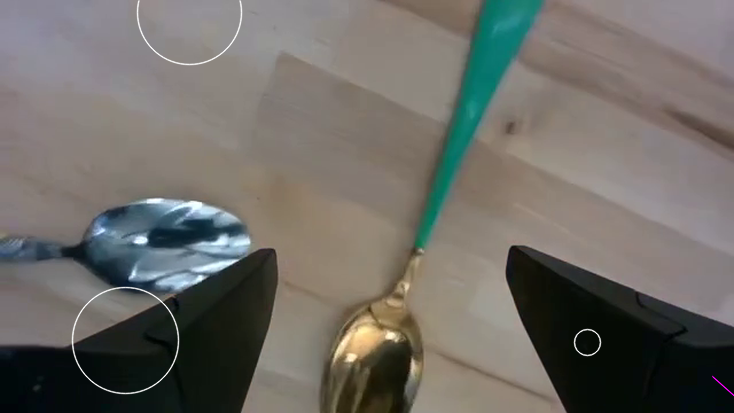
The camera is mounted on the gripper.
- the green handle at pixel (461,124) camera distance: 5.8 inches
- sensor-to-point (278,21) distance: 5.4 inches
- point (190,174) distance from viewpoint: 6.0 inches
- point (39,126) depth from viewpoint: 5.8 inches
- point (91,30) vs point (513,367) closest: point (91,30)
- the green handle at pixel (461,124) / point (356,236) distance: 2.5 inches
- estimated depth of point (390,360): 6.0 inches
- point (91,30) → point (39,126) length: 1.8 inches
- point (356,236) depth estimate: 6.2 inches
